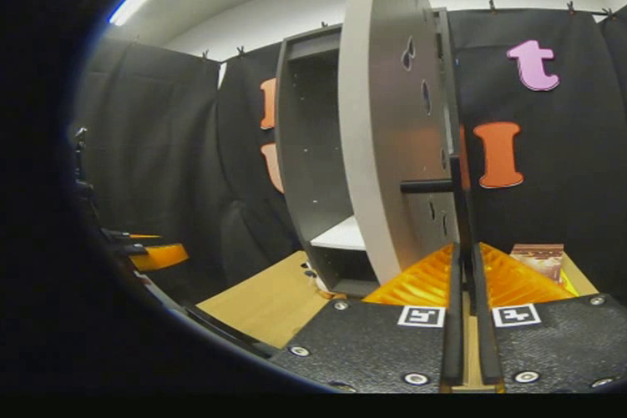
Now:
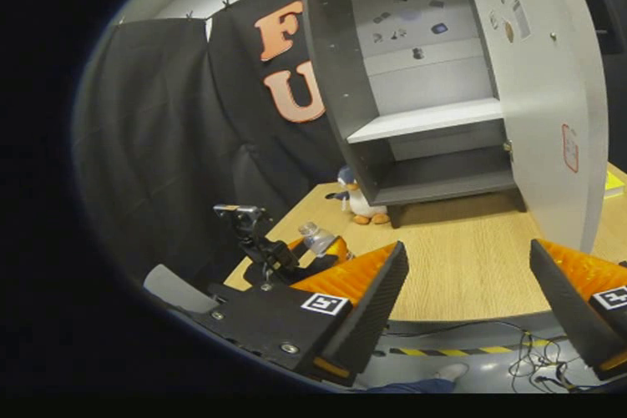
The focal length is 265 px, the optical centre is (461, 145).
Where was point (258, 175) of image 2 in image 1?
[245, 230]
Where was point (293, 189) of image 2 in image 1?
[276, 249]
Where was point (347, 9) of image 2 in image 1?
[331, 101]
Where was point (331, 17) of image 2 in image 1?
[306, 111]
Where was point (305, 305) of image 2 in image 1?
on the gripper
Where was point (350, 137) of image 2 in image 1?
[312, 240]
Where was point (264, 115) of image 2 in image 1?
[258, 179]
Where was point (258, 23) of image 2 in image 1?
[263, 85]
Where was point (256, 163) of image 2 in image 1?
[244, 220]
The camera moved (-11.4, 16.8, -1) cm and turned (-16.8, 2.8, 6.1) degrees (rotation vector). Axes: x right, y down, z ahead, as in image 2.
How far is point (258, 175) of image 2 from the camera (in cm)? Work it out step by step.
In image 1: (245, 230)
Lens distortion: too large to triangulate
Estimated depth ≈ 110.9 cm
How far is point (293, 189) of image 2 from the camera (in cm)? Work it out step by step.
In image 1: (276, 249)
Lens distortion: too large to triangulate
Estimated depth ≈ 122.9 cm
